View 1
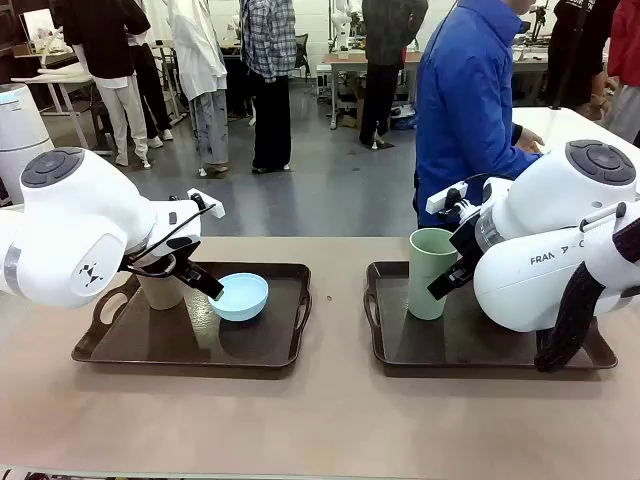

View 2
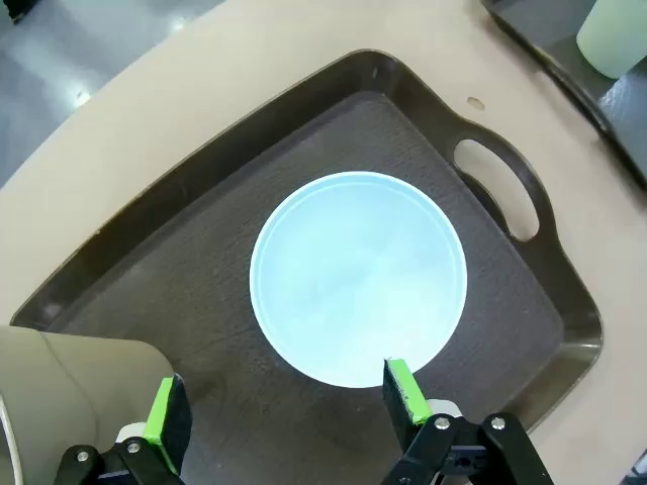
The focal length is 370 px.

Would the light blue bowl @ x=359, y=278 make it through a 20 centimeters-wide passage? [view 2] yes
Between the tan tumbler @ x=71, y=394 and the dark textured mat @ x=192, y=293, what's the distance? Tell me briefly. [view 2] The distance of the tan tumbler @ x=71, y=394 from the dark textured mat @ x=192, y=293 is about 13 centimeters.
